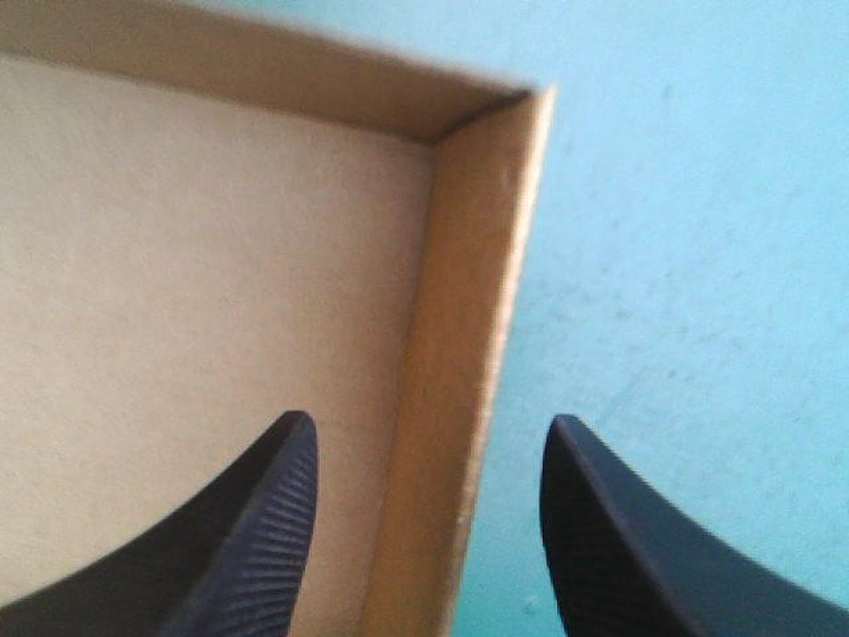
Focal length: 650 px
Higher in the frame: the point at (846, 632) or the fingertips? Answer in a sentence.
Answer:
The fingertips are higher in the frame.
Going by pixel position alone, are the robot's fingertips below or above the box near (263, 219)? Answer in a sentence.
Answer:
In the image, the robot's fingertips are below the box near (263, 219).
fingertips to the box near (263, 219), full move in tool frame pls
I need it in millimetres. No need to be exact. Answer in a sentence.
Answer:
Move the gripper 51 mm to the left, 21 mm up and 96 mm forward.
